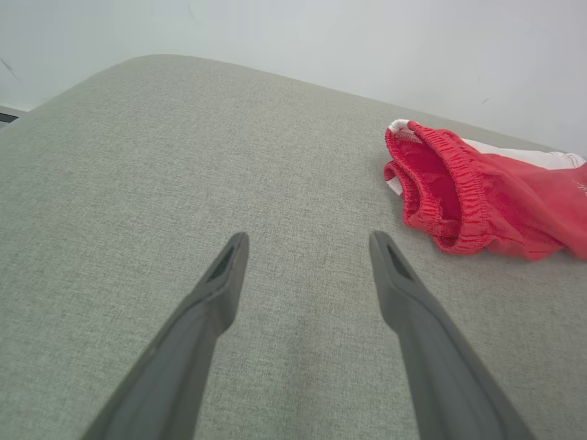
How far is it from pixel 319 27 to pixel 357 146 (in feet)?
1.189

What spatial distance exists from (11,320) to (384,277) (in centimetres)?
20.7

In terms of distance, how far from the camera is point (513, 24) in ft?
1.582

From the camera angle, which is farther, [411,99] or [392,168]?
[411,99]

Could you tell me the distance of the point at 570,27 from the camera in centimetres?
46.6

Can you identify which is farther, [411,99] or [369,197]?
[411,99]

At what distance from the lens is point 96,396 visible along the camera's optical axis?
14.8cm

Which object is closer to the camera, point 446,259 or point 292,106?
point 446,259

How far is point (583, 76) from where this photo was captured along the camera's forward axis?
0.506 meters

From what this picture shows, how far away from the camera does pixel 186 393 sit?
0.064 m

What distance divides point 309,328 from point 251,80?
0.336 m

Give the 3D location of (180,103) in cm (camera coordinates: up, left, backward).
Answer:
(12.6, 12.1, -32.9)

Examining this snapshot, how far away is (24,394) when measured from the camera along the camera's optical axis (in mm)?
144

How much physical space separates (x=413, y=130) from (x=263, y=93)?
0.692 feet

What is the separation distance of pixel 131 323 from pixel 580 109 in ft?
2.653

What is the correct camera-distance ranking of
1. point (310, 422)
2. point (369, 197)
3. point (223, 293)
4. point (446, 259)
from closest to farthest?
point (223, 293) → point (310, 422) → point (446, 259) → point (369, 197)

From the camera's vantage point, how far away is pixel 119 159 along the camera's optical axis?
0.832ft

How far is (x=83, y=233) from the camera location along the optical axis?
0.668 feet

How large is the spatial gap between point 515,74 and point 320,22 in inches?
14.76

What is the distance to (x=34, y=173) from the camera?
0.775 feet

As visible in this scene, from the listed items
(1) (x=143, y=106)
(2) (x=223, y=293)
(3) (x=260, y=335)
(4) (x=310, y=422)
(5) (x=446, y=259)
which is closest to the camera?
(2) (x=223, y=293)

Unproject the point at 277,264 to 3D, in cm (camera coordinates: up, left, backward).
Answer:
(-3.1, 1.0, -20.5)

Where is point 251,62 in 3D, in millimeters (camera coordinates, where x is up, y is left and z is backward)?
(315, 82, -603)
